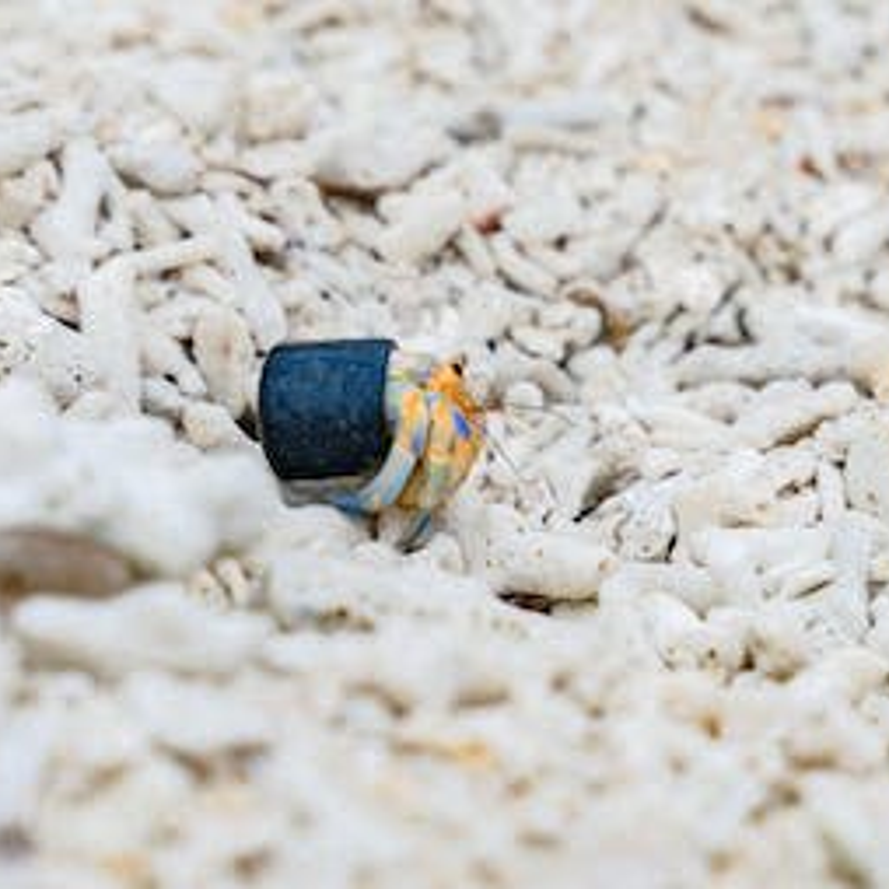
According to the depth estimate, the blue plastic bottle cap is 570 millimeters from the camera.
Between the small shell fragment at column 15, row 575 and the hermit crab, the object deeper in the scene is the hermit crab.
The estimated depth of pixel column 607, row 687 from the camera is 504 millimeters.
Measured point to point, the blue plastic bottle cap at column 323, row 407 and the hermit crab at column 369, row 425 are 9 millimeters apart.
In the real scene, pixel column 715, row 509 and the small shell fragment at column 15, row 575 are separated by 157 millimeters, point to point.
